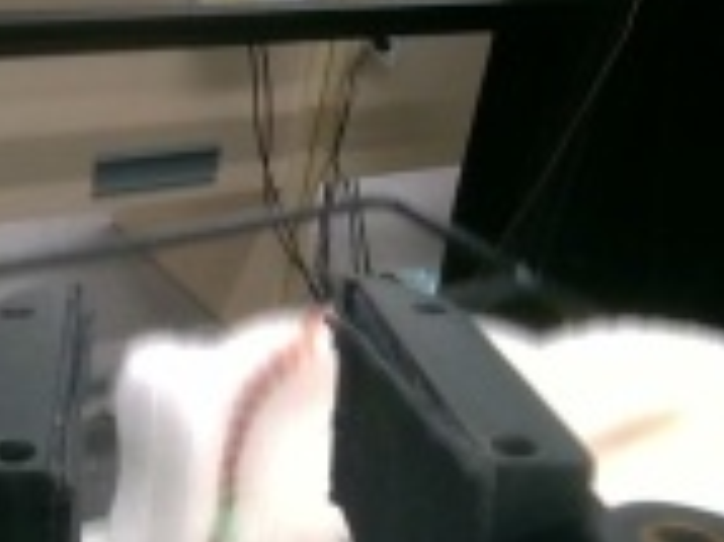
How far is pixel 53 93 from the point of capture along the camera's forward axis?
145.4cm

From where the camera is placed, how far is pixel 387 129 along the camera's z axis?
185.2 centimetres

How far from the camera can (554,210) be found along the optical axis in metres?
1.624

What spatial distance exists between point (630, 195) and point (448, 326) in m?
1.601

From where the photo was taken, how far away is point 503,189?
5.270 feet

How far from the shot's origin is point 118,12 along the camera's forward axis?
1101mm

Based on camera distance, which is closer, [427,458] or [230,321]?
[427,458]

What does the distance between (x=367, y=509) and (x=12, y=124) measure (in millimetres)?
1426

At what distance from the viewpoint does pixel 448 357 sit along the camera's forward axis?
94 millimetres

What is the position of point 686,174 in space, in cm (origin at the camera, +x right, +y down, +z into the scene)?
(43.3, -13.2, 167.8)

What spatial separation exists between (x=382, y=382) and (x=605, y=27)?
148.6 cm

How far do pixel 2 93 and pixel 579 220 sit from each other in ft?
2.682

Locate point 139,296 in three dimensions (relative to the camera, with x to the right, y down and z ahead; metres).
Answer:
(-0.411, 0.046, 2.006)

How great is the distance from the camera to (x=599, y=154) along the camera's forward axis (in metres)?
1.604

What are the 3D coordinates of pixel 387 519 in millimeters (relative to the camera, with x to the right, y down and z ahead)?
(2, 21, 95)

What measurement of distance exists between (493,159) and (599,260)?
24.2 centimetres

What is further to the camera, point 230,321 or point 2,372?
point 230,321

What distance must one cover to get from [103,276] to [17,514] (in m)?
2.024

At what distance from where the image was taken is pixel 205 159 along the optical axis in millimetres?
1671

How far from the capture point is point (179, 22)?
3.692 ft
